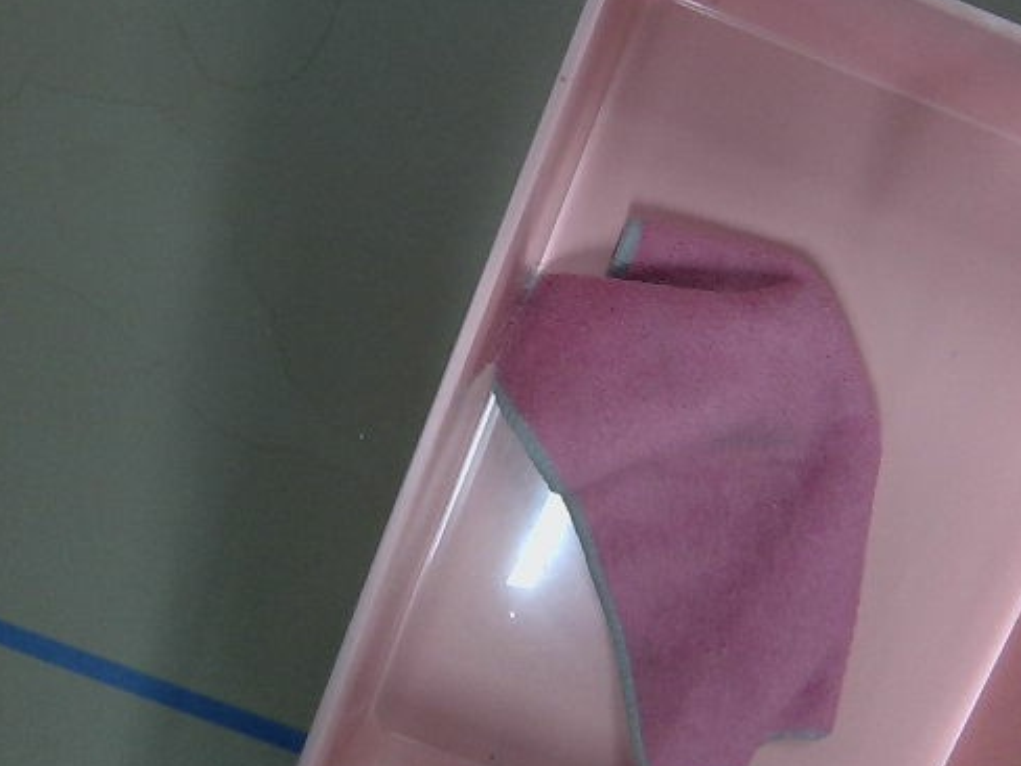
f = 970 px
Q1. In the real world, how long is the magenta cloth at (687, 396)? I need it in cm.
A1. 20.7

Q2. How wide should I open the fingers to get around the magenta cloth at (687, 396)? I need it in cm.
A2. 11.7

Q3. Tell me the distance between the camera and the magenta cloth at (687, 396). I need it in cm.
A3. 33.4

